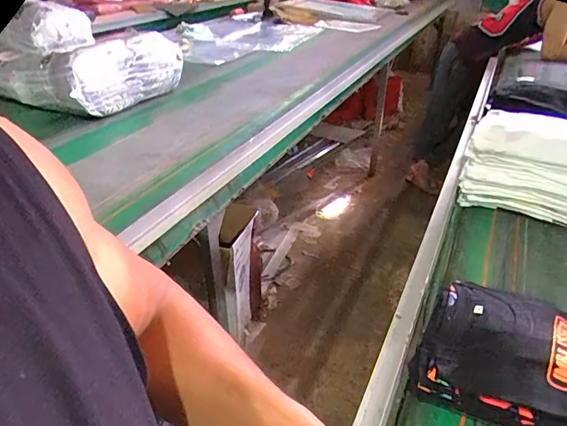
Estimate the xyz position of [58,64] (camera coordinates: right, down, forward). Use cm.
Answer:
(-67.9, -44.8, 128.1)

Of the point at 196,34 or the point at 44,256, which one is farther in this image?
the point at 196,34

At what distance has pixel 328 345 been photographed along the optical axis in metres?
1.74

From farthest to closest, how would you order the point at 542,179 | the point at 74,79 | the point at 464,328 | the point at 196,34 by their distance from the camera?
1. the point at 196,34
2. the point at 74,79
3. the point at 542,179
4. the point at 464,328

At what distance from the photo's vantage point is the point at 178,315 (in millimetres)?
397

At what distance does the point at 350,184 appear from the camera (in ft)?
9.05

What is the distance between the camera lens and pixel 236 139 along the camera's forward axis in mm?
1226

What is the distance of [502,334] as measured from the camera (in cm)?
56.8

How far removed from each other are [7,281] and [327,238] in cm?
218.2

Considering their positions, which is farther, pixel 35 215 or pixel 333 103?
pixel 333 103

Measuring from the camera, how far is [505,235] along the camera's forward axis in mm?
891

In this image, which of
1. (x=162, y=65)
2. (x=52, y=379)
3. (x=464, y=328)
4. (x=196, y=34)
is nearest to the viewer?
(x=52, y=379)

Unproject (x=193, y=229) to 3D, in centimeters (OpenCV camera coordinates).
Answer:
(-22.1, 4.1, 103.7)

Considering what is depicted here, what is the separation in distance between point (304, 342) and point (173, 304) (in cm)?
142.6

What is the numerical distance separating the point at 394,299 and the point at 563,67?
131.7cm

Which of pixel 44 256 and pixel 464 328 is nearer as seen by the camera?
pixel 44 256

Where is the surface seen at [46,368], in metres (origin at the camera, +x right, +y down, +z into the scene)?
(-0.107, 0.070, 0.192)

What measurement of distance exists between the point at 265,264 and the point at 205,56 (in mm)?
1016

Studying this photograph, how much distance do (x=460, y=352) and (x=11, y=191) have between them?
0.54m

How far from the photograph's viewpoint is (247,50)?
1972 millimetres

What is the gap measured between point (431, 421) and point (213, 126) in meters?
1.05

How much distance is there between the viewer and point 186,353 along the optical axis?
37.9 cm

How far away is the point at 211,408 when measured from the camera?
0.37 meters
